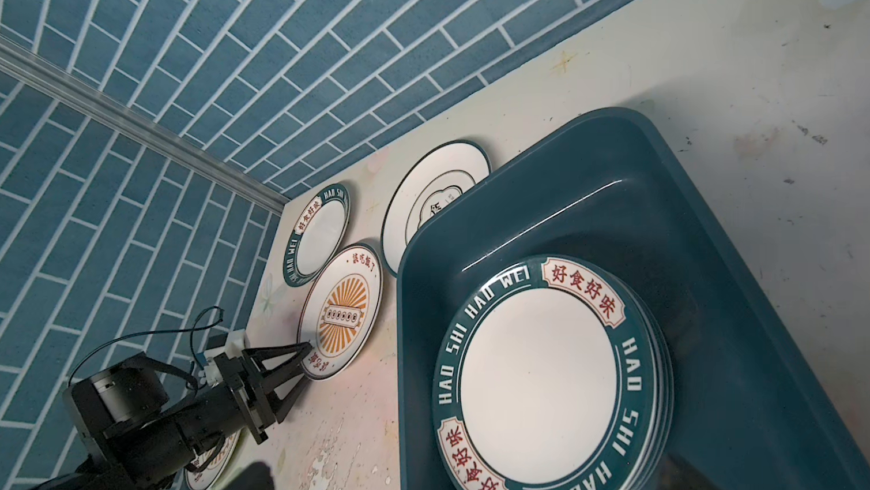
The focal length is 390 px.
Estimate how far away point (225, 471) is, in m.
0.594
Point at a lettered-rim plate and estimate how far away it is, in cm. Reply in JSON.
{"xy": [343, 300], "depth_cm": 55.9}
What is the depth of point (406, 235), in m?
0.513
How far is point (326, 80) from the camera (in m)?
0.598
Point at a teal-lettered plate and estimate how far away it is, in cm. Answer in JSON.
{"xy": [550, 373], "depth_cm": 27.2}
